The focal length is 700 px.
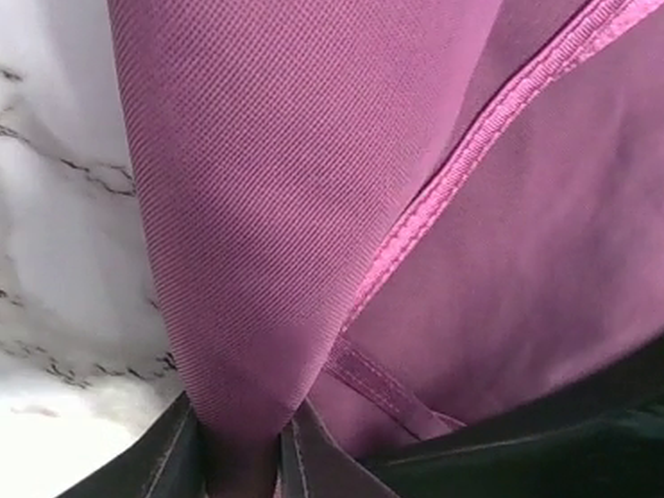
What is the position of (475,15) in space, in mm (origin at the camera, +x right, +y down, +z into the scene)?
(26, -43, 139)

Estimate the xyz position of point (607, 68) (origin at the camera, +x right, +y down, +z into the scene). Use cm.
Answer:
(6.6, -4.3, 17.9)

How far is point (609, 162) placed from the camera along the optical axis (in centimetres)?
19.7

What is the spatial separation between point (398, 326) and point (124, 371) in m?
0.071

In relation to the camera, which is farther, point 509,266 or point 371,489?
point 509,266

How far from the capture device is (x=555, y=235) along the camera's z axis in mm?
199

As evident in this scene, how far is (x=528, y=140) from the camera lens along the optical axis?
0.175 metres

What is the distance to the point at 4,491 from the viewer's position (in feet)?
0.469

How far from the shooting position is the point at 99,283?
0.131m

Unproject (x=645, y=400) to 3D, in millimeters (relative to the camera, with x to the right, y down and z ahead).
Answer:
(71, 34, 161)

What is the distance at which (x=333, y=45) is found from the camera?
118 mm

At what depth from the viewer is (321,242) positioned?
127 mm

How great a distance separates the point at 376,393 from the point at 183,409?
72 millimetres

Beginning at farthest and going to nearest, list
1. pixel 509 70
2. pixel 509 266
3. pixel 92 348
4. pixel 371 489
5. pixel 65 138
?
pixel 509 266 > pixel 509 70 > pixel 92 348 > pixel 65 138 > pixel 371 489

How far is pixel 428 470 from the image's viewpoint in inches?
6.85

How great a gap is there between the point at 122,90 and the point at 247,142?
0.072 feet

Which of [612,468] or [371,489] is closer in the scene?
[371,489]

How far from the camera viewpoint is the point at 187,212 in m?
0.117

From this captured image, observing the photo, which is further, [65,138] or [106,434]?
[106,434]

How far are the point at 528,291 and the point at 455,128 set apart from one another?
68 millimetres

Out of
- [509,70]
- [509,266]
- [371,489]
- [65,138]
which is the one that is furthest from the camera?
[509,266]

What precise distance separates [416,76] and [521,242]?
2.99 inches
